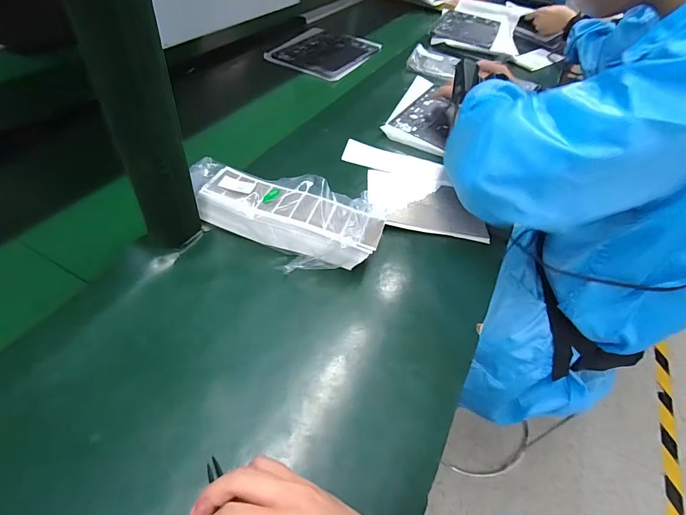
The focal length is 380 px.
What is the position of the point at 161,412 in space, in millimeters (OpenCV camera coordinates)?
(-161, 136, 328)

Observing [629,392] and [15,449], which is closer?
[15,449]

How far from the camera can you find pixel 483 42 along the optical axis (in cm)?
100.5

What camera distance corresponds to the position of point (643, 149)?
0.377m

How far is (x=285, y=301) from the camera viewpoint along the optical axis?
1.393 feet

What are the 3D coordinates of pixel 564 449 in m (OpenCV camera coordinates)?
(0.609, 0.527, 1.041)

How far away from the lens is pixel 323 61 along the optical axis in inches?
34.74

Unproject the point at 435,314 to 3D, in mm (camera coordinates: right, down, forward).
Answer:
(110, 67, 445)

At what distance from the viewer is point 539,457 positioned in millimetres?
1028

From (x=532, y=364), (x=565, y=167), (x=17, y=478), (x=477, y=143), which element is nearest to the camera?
(x=17, y=478)

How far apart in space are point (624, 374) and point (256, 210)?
4.225 feet

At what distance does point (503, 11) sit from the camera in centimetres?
119.7

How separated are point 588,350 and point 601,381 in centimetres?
14.1

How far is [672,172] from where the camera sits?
0.395 meters

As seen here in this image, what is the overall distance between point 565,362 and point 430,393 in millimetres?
355

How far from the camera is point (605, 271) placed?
1.664 feet

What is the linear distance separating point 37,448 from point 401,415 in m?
0.307

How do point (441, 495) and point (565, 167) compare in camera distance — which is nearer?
point (565, 167)

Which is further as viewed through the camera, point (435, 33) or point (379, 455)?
point (435, 33)

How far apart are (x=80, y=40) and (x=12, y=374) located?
0.292m

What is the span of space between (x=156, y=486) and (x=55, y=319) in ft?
0.656

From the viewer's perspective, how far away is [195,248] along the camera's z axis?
44.5 cm

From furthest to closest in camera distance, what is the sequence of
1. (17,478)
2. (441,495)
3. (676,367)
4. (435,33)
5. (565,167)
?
(676,367) → (435,33) → (441,495) → (565,167) → (17,478)
